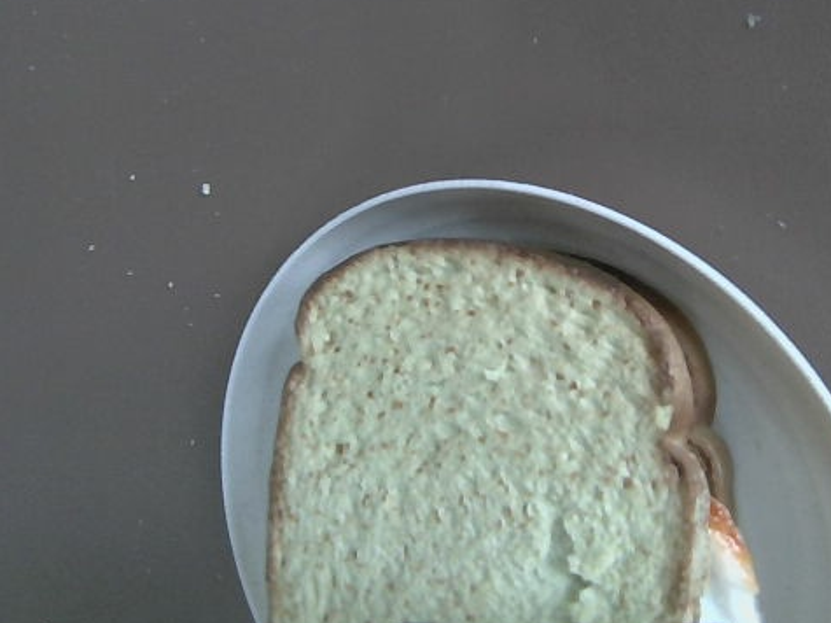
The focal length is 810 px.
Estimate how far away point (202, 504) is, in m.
0.32
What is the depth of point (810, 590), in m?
0.20
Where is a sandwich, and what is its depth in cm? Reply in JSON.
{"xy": [504, 469], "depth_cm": 18.5}
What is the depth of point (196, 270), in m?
0.30
